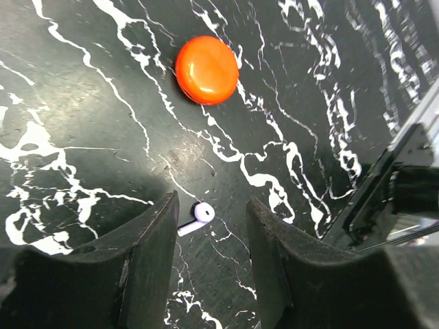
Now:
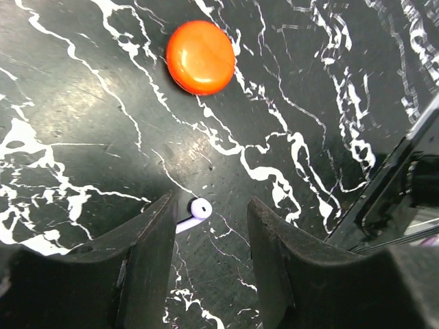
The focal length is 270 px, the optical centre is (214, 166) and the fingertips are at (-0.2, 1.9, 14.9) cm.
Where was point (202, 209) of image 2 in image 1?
[206, 213]
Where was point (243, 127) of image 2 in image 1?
[243, 135]
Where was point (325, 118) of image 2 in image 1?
[317, 130]
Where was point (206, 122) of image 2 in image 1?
[210, 130]
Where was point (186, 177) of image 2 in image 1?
[190, 182]
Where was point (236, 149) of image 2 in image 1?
[237, 157]
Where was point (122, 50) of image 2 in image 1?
[134, 60]
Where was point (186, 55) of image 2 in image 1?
[194, 67]
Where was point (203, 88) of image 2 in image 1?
[208, 98]
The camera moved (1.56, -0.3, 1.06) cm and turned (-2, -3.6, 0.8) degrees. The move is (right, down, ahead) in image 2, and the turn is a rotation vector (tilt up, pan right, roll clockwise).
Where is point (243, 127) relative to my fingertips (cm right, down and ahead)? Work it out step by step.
Match in image 1: (243, 135)
Lens distortion: small
With the camera's turn undone = (243, 135) rotated by (2, 3.6, -0.8) degrees = (260, 125)
Parallax in x = 260 - 243 = 17 px
Pixels from centre = 260 - 214 = 46 px
Depth = (focal length × move right - pixels from centre × move ahead) / parallax = (270 × 1.56 - 46 × 1.06) / 17 = (421.2 - 48.76) / 17 = 372.44 / 17 = 21.9 cm
Right of the camera = (x - centre x) × depth / focal length = (243 - 214) × 21.9 / 270 = 2.4 cm
Down from the camera = (y - centre y) × depth / focal length = (127 - 166) × 21.9 / 270 = -3.2 cm
From the fingertips = (right, down, depth) - fingertips = (2.4, -3.2, 21.9) - (-0.2, 1.9, 14.9) = (2.6, -5.1, 7.0) cm
Would the fingertips close on that exact spot? no
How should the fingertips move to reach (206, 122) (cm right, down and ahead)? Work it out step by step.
Match in image 1: (210, 130)
Lens distortion: small
With the camera's turn undone = (210, 130) rotated by (2, 3.6, -0.8) degrees = (226, 120)
Parallax in x = 226 - 206 = 20 px
Pixels from centre = 226 - 214 = 12 px
Depth = (focal length × move right - pixels from centre × move ahead) / parallax = (270 × 1.56 - 12 × 1.06) / 20 = (421.2 - 12.72) / 20 = 408.48 / 20 = 20.4 cm
Right of the camera = (x - centre x) × depth / focal length = (206 - 214) × 20.4 / 270 = -0.6 cm
Down from the camera = (y - centre y) × depth / focal length = (122 - 166) × 20.4 / 270 = -3.3 cm
From the fingertips = (right, down, depth) - fingertips = (-0.6, -3.3, 20.4) - (-0.2, 1.9, 14.9) = (-0.4, -5.2, 5.5) cm
Would the fingertips close on that exact spot? no
